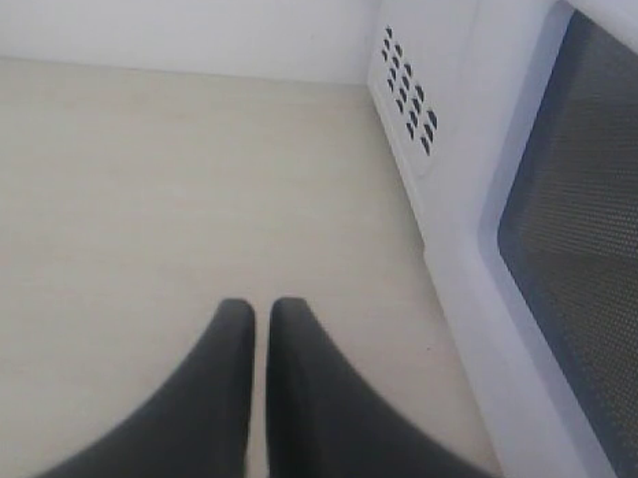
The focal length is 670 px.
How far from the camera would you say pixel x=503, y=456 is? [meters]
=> 0.328 m
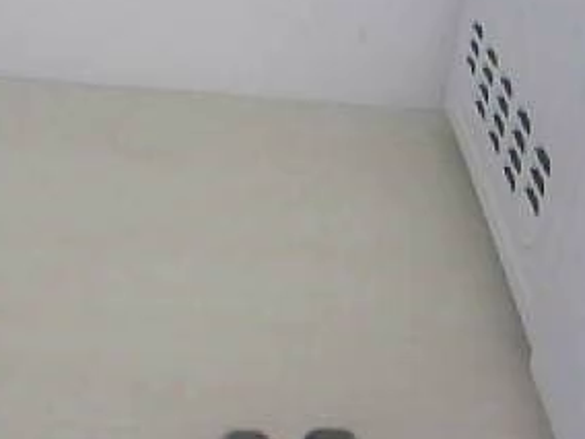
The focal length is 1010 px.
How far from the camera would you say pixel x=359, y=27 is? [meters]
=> 0.637 m
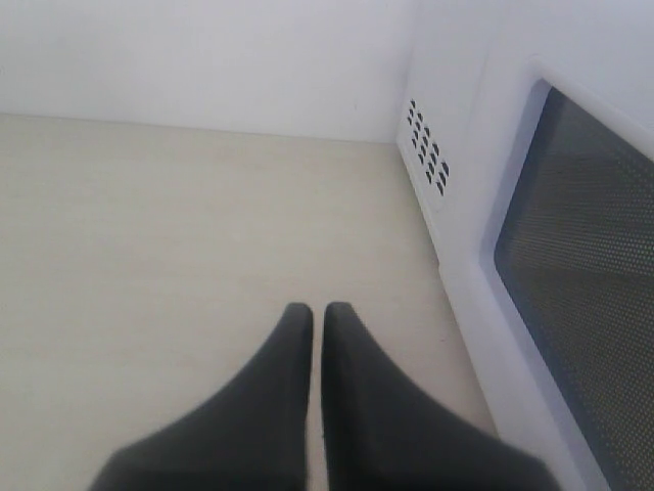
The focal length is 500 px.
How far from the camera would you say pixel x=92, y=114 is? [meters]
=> 0.641 m
